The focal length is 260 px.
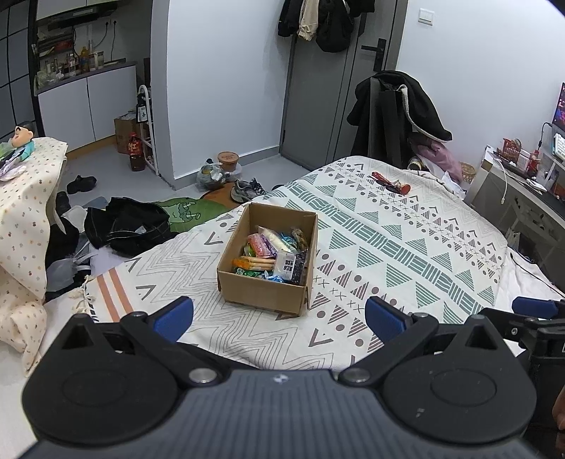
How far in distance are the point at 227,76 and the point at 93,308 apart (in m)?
1.47

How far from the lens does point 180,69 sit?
3.740 feet

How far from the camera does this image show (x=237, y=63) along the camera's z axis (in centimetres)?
135.3

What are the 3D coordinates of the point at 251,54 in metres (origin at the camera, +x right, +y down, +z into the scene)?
(-0.178, -1.146, 1.373)

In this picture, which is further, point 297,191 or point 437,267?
point 297,191

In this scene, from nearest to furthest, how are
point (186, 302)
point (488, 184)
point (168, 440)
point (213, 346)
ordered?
point (168, 440)
point (186, 302)
point (213, 346)
point (488, 184)

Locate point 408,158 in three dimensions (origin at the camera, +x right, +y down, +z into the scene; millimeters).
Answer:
(604, -362, 1103)

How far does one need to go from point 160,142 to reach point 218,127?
377 millimetres

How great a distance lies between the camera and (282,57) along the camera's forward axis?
1.54m

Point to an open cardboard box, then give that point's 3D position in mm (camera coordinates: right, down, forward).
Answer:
(263, 287), at (-28, 88, 434)

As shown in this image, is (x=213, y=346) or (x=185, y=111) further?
(x=185, y=111)

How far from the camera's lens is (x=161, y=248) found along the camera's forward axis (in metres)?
0.56

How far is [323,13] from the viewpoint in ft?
3.68

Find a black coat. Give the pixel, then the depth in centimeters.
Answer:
[425, 112], 92.6 centimeters

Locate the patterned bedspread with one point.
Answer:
(406,248)

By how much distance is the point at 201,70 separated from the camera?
122.9 cm

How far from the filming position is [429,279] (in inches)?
21.92

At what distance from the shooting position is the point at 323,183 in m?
0.85

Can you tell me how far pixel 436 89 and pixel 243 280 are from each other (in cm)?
136.5

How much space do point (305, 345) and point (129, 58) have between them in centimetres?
312.3
